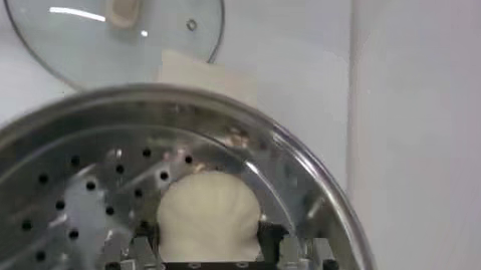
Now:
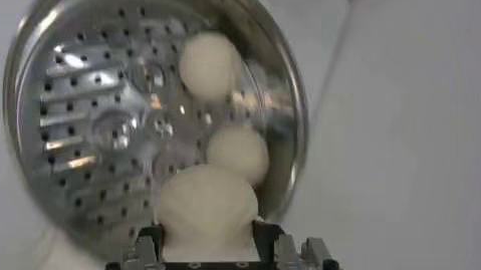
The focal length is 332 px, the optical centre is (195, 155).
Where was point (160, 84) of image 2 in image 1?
hidden
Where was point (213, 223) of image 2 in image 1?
moved
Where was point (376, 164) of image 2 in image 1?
[464, 217]
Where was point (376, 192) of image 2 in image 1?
[479, 263]
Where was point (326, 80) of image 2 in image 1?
[352, 94]
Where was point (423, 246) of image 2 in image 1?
out of view
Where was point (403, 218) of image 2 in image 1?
out of view
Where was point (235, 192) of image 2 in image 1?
moved
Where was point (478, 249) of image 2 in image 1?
out of view
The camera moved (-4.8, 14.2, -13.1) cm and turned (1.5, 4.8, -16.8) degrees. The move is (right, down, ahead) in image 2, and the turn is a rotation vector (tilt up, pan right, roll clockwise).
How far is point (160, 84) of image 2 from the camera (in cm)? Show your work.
Match in image 1: hidden, so can't triangulate
Depth ≈ 36.7 cm
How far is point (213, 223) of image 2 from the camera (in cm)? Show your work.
Match in image 1: it moved, so can't triangulate
Depth ≈ 22.4 cm
